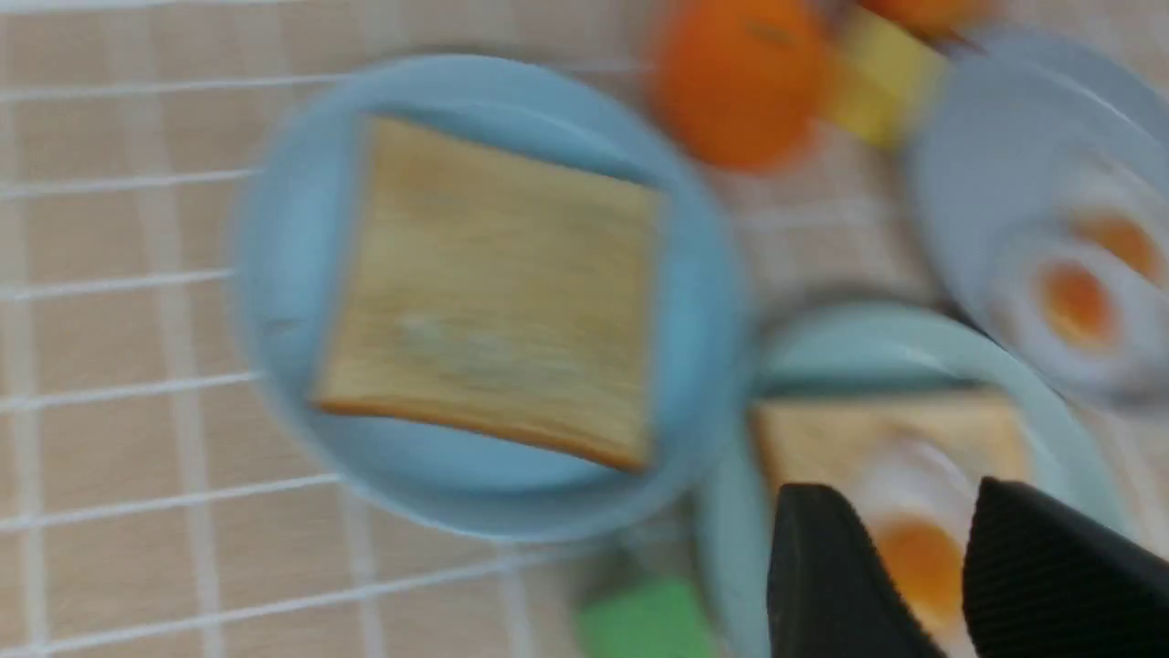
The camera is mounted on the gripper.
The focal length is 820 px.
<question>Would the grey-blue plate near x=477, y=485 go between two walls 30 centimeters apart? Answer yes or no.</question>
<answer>yes</answer>
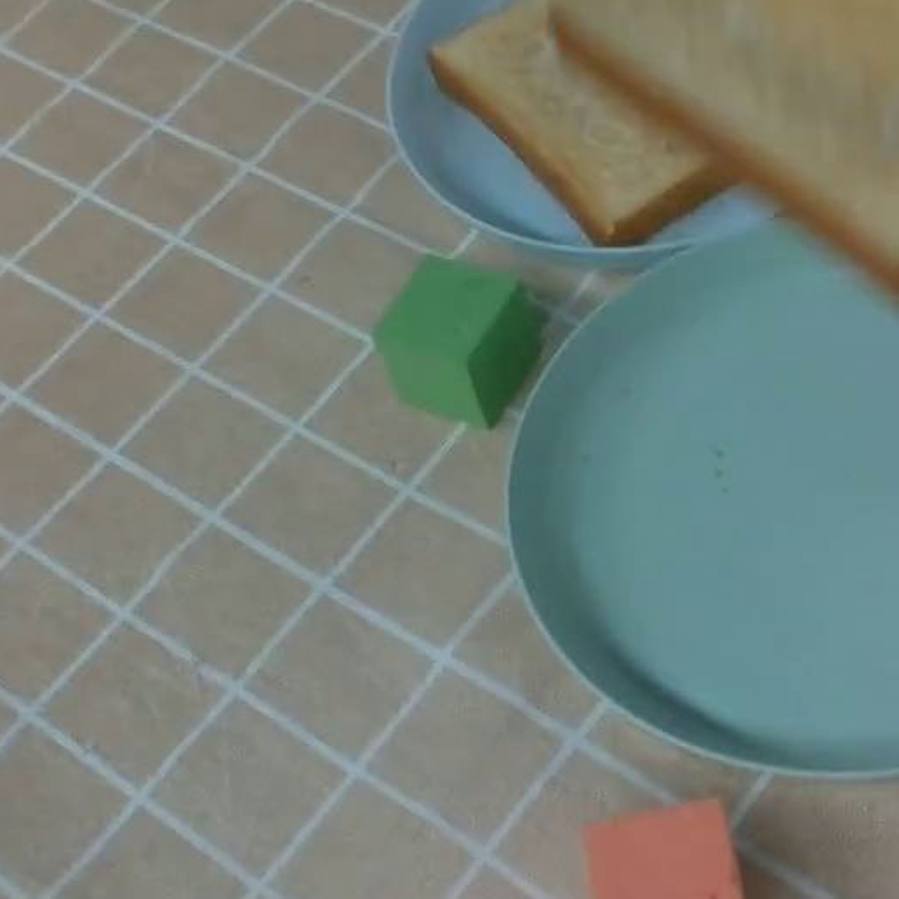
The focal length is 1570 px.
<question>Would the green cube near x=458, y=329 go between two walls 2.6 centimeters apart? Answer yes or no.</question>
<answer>no</answer>
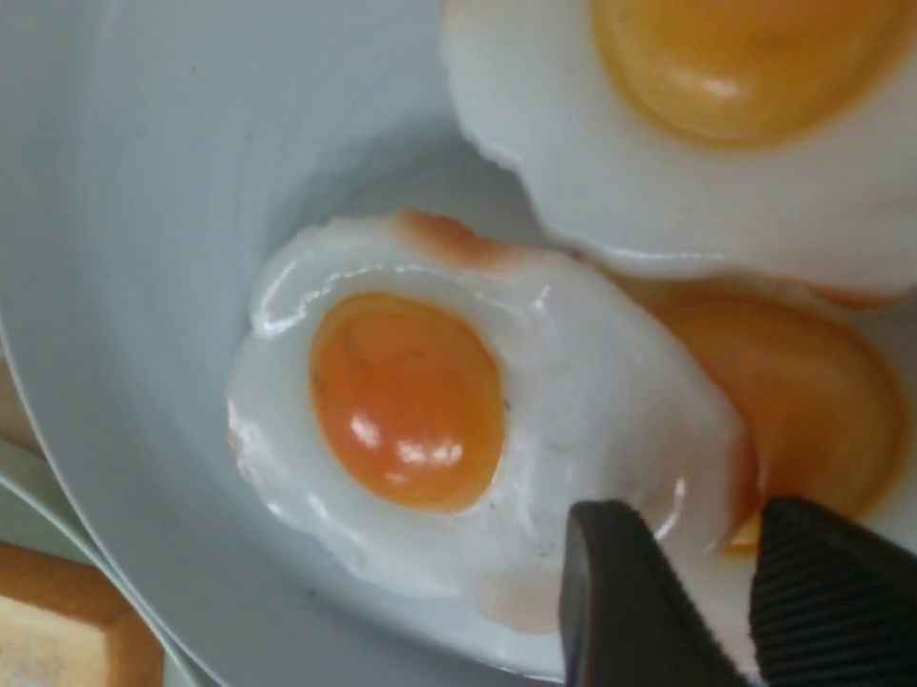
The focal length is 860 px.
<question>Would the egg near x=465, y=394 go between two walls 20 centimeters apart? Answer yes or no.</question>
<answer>yes</answer>
